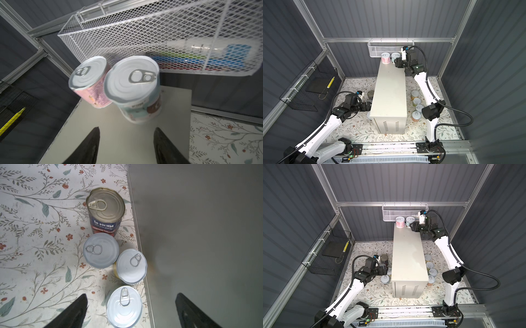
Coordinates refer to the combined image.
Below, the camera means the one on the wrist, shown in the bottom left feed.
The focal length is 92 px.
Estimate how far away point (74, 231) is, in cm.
25.1
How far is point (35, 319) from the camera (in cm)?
18.7
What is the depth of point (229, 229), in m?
0.101
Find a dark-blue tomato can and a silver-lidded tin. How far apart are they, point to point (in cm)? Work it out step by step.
Dark-blue tomato can: pixel (105, 211), depth: about 17.9 cm
Silver-lidded tin: pixel (124, 307), depth: about 18.7 cm
Difference across the image: about 18.3 cm
Depth difference = 18.7 - 17.9 = 0.8 cm
Distance = sqrt(difference across the image^2 + depth difference^2) = sqrt(18.3^2 + 0.8^2) = 18.3 cm
